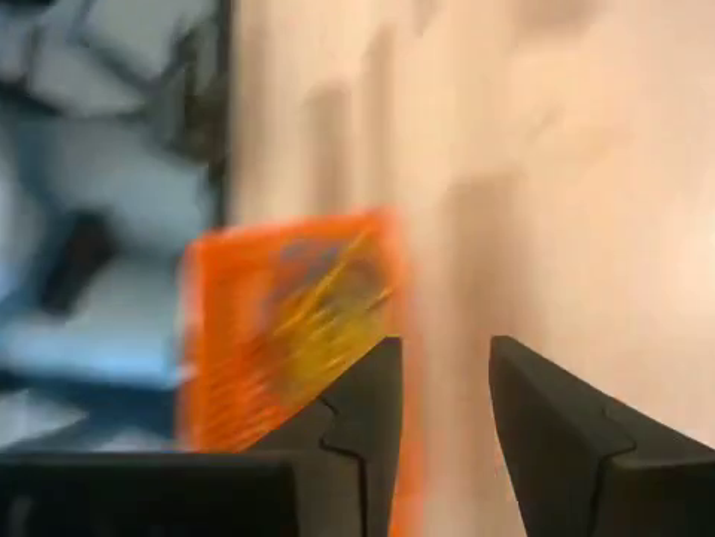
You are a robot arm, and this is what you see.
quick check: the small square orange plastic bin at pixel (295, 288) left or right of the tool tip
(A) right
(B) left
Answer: B
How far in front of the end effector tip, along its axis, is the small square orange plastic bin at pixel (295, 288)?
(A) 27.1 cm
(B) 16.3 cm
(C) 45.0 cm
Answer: B
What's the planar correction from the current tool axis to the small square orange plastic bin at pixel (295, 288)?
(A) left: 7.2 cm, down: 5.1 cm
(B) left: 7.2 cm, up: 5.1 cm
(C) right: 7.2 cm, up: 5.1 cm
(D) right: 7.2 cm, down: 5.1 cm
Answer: A
